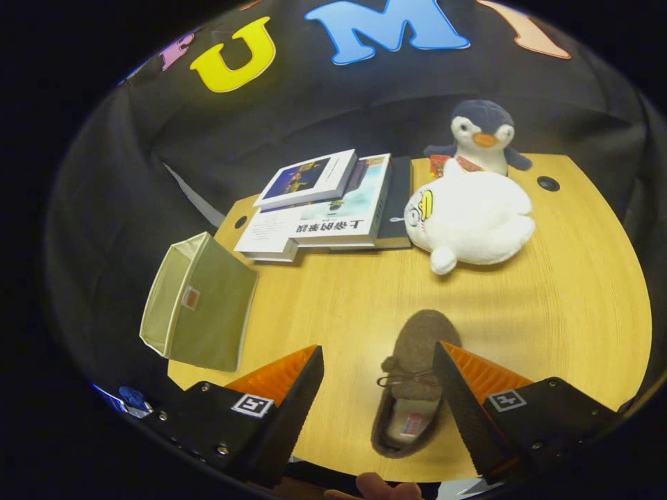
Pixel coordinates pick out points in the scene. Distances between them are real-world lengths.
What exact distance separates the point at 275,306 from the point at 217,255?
16.6cm

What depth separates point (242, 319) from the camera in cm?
44.4

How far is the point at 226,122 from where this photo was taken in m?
0.615

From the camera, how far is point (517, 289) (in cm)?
24.7

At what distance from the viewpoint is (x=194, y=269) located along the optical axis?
36.1cm

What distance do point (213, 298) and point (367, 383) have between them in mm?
319

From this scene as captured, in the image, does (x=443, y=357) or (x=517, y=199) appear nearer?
(x=443, y=357)

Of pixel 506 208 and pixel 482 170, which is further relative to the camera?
pixel 482 170

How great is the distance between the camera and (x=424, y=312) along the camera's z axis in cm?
25.3

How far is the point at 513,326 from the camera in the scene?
219mm

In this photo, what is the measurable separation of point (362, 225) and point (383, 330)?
0.191 metres

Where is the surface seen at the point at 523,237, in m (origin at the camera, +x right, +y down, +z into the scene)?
(0.239, -0.021, 0.217)

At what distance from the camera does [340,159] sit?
48.4 centimetres

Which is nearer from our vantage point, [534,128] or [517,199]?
[517,199]

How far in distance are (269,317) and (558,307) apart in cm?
50.6

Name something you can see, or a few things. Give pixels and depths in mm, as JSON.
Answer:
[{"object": "wooden table", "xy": [552, 298], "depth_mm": 206}, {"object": "blue-and-white plush penguin", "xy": [482, 135], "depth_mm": 224}, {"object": "brown slipper-like shoe", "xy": [412, 374], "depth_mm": 202}, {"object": "white plush toy", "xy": [472, 219], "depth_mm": 243}]

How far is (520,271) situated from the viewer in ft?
0.855

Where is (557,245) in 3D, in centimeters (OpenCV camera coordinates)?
(36.7, -1.5, 24.3)
